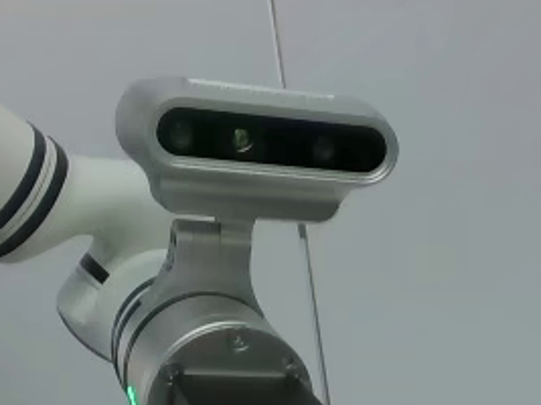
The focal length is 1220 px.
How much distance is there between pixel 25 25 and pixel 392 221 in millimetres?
278

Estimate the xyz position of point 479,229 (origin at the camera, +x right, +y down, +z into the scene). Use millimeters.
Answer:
(147, 19, 864)

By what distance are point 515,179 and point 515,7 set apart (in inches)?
4.65

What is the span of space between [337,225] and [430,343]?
108 mm

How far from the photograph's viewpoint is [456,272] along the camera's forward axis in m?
0.863

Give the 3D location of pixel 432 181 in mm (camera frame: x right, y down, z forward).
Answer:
(113, -15, 859)

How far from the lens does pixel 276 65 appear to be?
843mm

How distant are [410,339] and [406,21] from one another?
0.220m

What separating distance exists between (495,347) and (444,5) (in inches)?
9.53

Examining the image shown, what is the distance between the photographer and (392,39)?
0.851 meters

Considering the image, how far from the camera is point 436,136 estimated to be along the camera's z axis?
2.814 feet

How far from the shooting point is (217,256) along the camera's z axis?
497 millimetres

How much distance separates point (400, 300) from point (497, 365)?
0.086 meters

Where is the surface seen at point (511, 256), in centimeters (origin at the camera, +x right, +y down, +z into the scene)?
(17.1, 3.8, 86.8)

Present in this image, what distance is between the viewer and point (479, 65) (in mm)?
860

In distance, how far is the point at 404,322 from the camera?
860mm

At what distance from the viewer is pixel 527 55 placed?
86.4 cm

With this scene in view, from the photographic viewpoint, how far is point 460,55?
2.814ft
